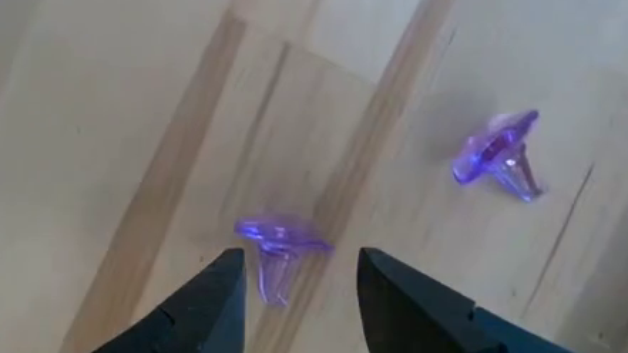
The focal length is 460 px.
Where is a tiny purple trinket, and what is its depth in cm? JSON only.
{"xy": [492, 154], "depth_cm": 11.8}
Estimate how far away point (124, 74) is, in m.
0.12
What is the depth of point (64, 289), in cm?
12.2
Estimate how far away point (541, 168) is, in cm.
11.8
